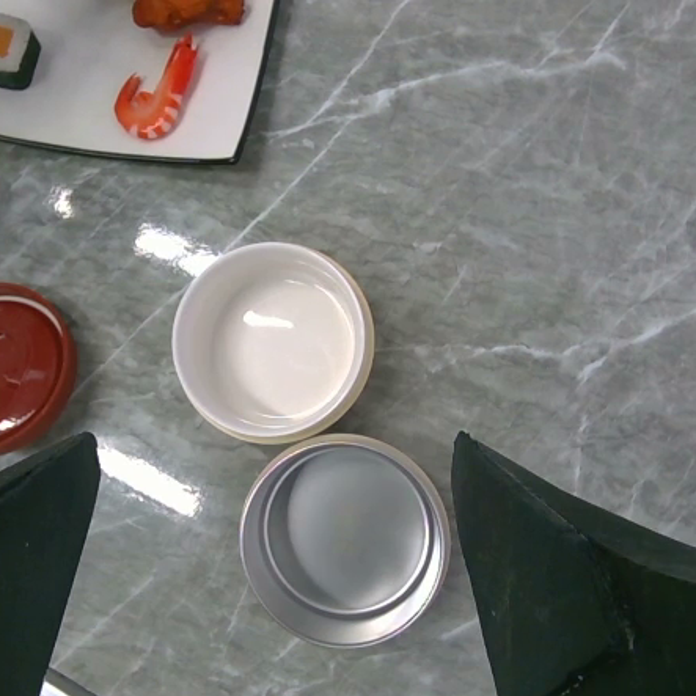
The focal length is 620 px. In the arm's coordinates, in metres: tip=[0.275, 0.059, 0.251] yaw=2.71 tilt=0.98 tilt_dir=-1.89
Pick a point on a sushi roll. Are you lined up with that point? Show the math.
Sushi roll: at (0, 47)
Going straight down, the gripper lands at: (342, 439)
Gap right in the image ~ -0.227 m
Gap up in the image ~ 0.257 m
Image right, in the arm's axes = (cos(yaw), sin(yaw)) = (cos(2.71), sin(2.71)) = (-0.908, 0.418)
Image up, in the arm's axes = (-sin(yaw), cos(yaw)) = (-0.418, -0.908)
Move = gap right * image right + gap up * image up = -0.227 * (-0.908, 0.418) + 0.257 * (-0.418, -0.908) = (0.099, -0.328) m
Target = tip + move = (0.275, 0.059) + (0.099, -0.328) = (0.374, -0.269) m
Length of the move = sqrt(0.099**2 + (-0.328)**2) = 0.343 m
Lined up (within 0.02 m)? 0.343 >= 0.02, so no
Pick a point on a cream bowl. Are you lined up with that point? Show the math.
Cream bowl: at (272, 329)
Going straight down, the gripper lands at: (342, 439)
Gap right in the image ~ -0.047 m
Gap up in the image ~ 0.068 m
Image right, in the arm's axes = (cos(yaw), sin(yaw)) = (cos(2.71), sin(2.71)) = (-0.908, 0.418)
Image up, in the arm's axes = (-sin(yaw), cos(yaw)) = (-0.418, -0.908)
Move = gap right * image right + gap up * image up = -0.047 * (-0.908, 0.418) + 0.068 * (-0.418, -0.908) = (0.014, -0.081) m
Target = tip + move = (0.275, 0.059) + (0.014, -0.081) = (0.289, -0.022) m
Length of the move = sqrt(0.014**2 + (-0.081)**2) = 0.082 m
Lined up (within 0.02 m)? 0.082 >= 0.02, so no
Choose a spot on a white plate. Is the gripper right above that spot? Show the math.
White plate: at (95, 46)
Going straight down, the gripper lands at: (342, 439)
Gap right in the image ~ -0.173 m
Gap up in the image ~ 0.267 m
Image right, in the arm's axes = (cos(yaw), sin(yaw)) = (cos(2.71), sin(2.71)) = (-0.908, 0.418)
Image up, in the arm's axes = (-sin(yaw), cos(yaw)) = (-0.418, -0.908)
Move = gap right * image right + gap up * image up = -0.173 * (-0.908, 0.418) + 0.267 * (-0.418, -0.908) = (0.045, -0.315) m
Target = tip + move = (0.275, 0.059) + (0.045, -0.315) = (0.320, -0.256) m
Length of the move = sqrt(0.045**2 + (-0.315)**2) = 0.318 m
Lined up (within 0.02 m)? 0.318 >= 0.02, so no
